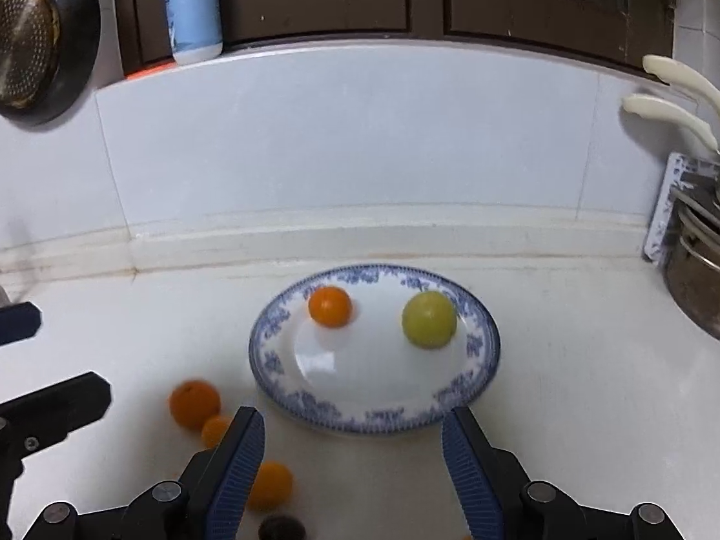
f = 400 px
teleop here, will the yellow-green fruit located at [428, 316] fit between the pads at 3 inches open? Return a boolean. true
Which of the yellow-green fruit located at [428, 316] and the orange located at [194, 400] is at the front, depth-wise? orange
